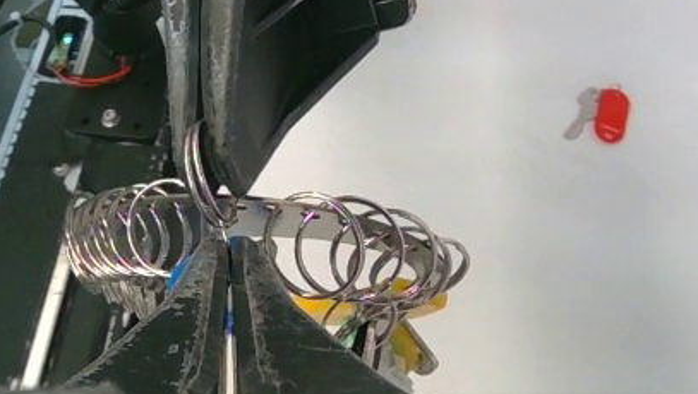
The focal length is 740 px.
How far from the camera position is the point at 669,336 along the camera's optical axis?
50.5 centimetres

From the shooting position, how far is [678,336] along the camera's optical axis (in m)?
0.506

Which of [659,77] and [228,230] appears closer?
[228,230]

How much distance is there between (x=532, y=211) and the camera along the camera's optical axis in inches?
21.24

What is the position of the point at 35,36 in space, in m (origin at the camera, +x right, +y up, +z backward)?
(-0.260, 0.133, -0.577)

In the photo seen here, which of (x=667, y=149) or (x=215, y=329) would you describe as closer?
(x=215, y=329)

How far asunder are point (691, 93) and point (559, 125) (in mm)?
108

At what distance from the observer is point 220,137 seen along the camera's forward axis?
145 mm

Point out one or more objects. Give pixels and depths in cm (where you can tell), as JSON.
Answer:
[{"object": "keyring", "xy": [198, 177]}, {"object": "red key", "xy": [611, 115], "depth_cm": 57.6}, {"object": "blue key", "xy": [175, 276]}]

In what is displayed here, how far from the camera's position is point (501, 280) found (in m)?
0.513

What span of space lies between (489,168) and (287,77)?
0.395 meters

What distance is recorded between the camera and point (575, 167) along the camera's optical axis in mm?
560

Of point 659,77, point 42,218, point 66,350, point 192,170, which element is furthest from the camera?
point 659,77

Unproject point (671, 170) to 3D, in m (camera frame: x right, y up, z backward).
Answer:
(0.227, 0.020, -0.565)

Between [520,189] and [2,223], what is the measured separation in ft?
1.213

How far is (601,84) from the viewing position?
59.8 cm

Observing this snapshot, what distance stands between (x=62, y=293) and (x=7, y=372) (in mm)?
61

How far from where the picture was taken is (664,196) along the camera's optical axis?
55.4cm
